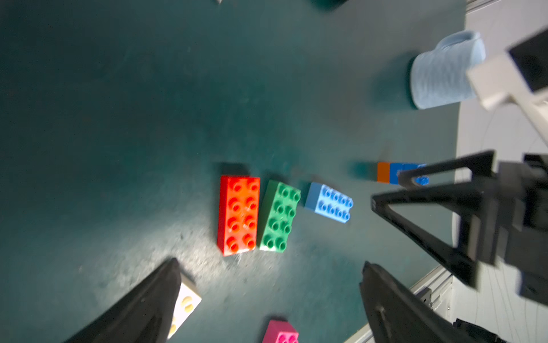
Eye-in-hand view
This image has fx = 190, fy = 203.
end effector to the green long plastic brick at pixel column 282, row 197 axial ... 10 centimetres.
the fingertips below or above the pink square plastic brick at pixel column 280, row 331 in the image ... Above.
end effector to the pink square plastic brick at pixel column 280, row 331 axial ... 5 centimetres.
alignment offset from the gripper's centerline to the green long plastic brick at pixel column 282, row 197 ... Move 1 centimetre to the right and 2 centimetres down.
